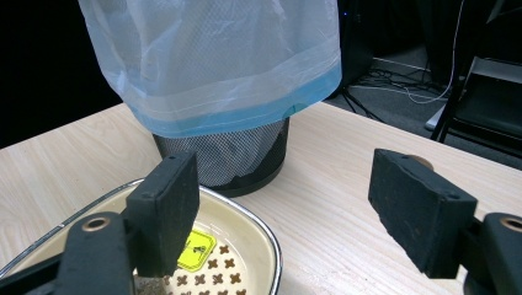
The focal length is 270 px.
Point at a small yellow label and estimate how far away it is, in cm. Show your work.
Position in the image: (200, 243)
Edge pixels: (187, 270), (205, 234)
Size in the image = sqrt((205 - 187)^2 + (270 - 234)^2) = 40 px
Actual size: about 2.7 cm
Depth = focal length * actual size / size in the image = 270 * 2.7 / 40 = 18.2 cm
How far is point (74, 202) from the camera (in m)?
0.363
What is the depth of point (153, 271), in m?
0.071
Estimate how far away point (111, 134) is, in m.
0.495
